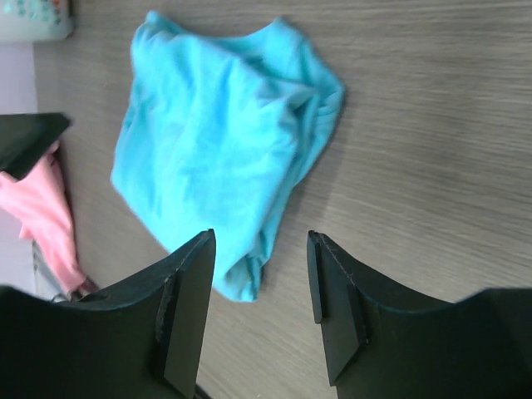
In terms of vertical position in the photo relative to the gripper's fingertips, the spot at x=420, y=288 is further down.
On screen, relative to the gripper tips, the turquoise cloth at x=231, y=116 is higher.
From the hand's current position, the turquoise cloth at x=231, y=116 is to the left.
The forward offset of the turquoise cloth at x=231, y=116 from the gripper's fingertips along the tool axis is 11.6 cm.
